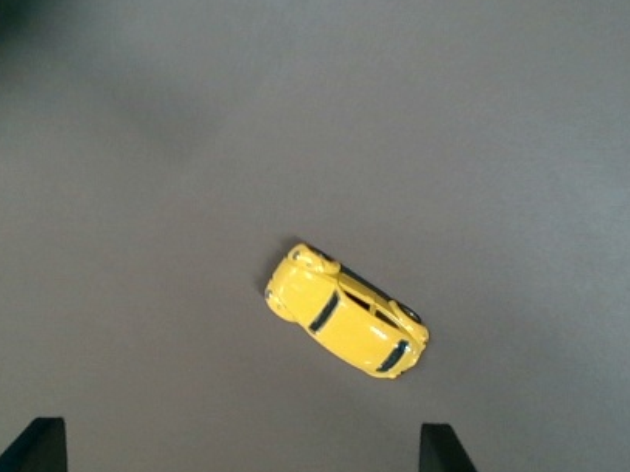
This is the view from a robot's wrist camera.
Roughly how long would you say the yellow car is? Tell me briefly.
Answer: Best guess, 10.7 centimeters.
Give your best guess for how wide the yellow car is. Tell me briefly.
Answer: 5.1 centimeters, roughly.
How far away does the yellow car sit from the point where this was shot? Tell me briefly.
Answer: Roughly 36.2 centimeters from the viewpoint.
